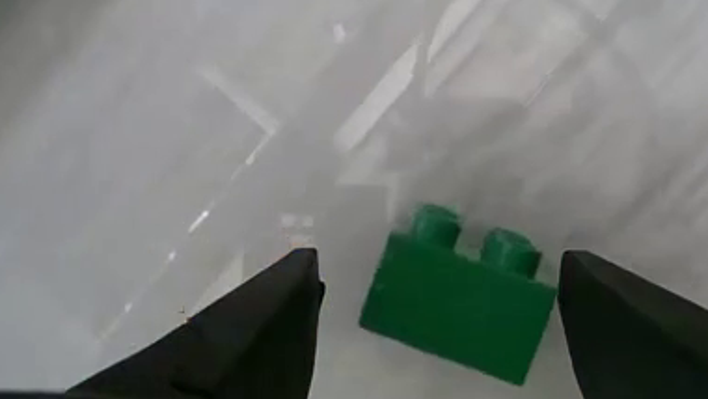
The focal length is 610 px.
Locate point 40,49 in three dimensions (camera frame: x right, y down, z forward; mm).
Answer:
(-79, -38, 151)

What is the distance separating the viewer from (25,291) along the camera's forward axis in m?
0.157

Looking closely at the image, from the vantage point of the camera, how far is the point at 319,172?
14.3 cm

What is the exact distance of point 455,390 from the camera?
0.143m

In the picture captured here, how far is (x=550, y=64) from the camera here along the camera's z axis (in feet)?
0.438

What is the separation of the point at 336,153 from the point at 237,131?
25 mm

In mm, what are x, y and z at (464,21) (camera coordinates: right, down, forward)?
(25, -41, 136)

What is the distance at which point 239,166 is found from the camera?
0.480 ft

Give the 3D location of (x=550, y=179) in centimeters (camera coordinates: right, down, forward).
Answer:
(4.5, -0.4, 13.6)

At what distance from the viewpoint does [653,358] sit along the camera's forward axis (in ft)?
0.243

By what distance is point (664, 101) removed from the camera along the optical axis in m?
0.131

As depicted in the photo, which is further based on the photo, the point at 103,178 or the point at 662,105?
the point at 103,178

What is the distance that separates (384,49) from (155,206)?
68mm

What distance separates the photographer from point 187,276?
15.1cm

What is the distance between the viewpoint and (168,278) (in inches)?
5.96

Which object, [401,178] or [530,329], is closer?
[530,329]

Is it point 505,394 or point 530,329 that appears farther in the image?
point 505,394

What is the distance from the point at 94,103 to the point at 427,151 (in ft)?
0.274

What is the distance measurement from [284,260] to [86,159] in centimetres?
7.8

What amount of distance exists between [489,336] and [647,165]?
56 millimetres
